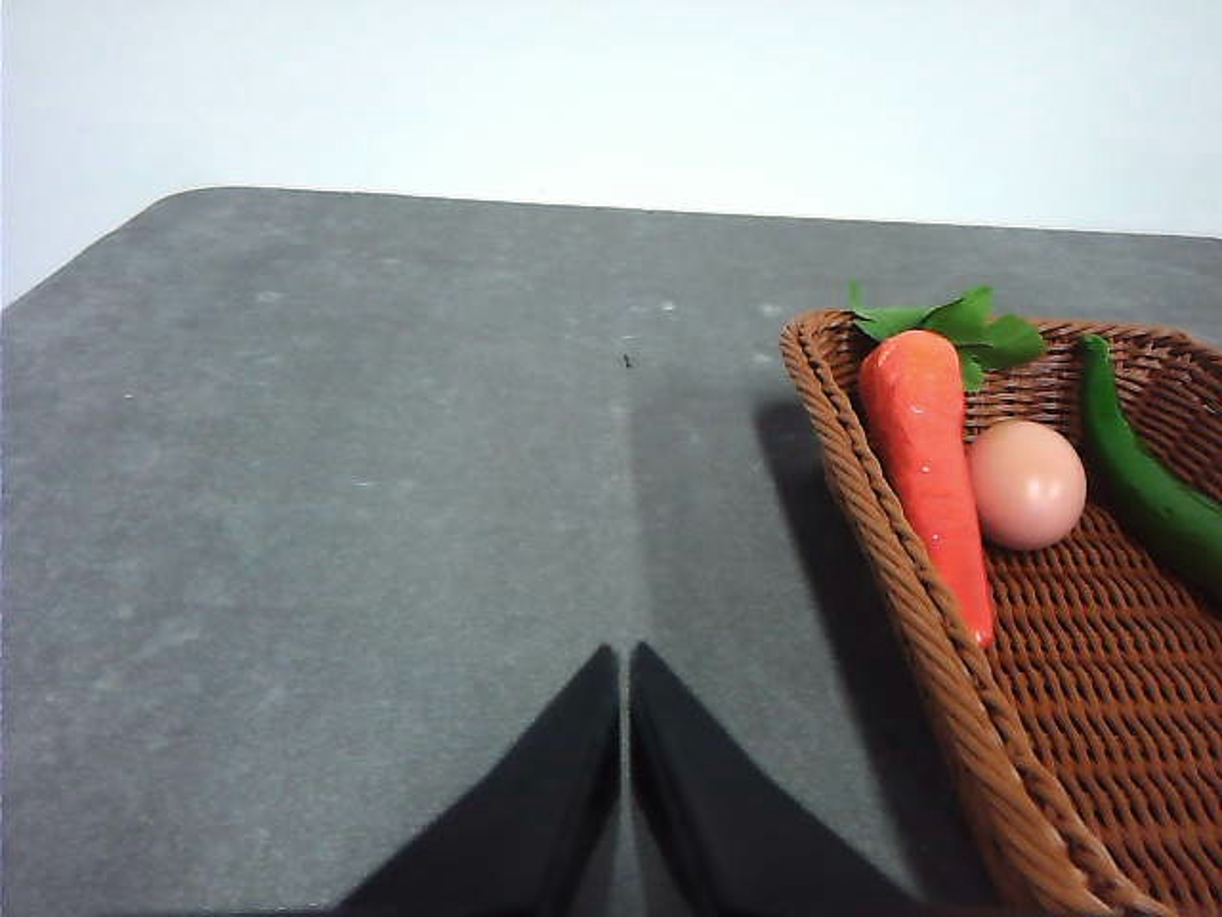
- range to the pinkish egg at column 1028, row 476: 313 mm
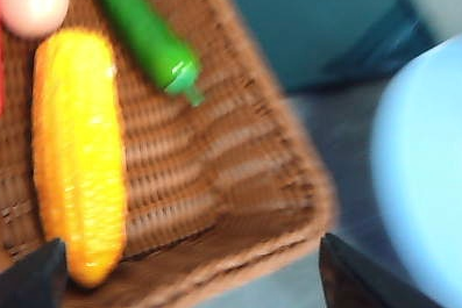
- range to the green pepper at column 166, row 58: 323 mm
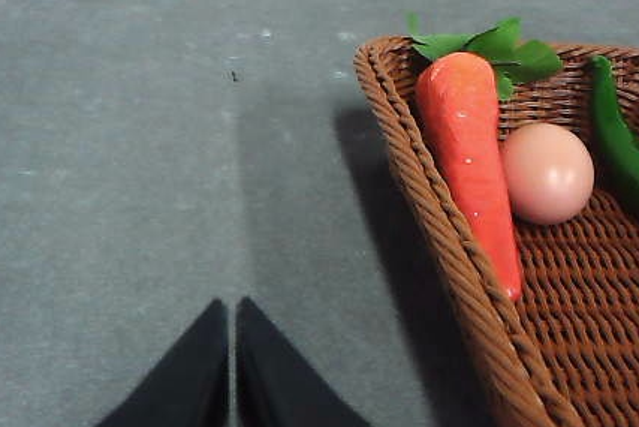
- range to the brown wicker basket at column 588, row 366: 261 mm
